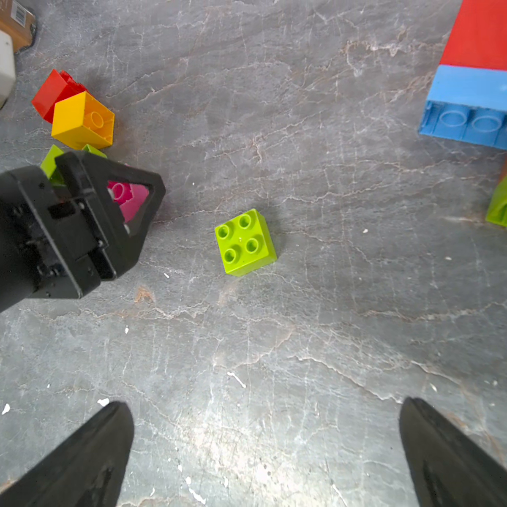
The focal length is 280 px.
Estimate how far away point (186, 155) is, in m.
0.238
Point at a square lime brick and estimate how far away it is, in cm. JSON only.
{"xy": [244, 238], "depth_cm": 18.4}
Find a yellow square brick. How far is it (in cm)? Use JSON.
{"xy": [83, 118], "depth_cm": 24.6}
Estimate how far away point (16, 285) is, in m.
0.146
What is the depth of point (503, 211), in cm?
15.1
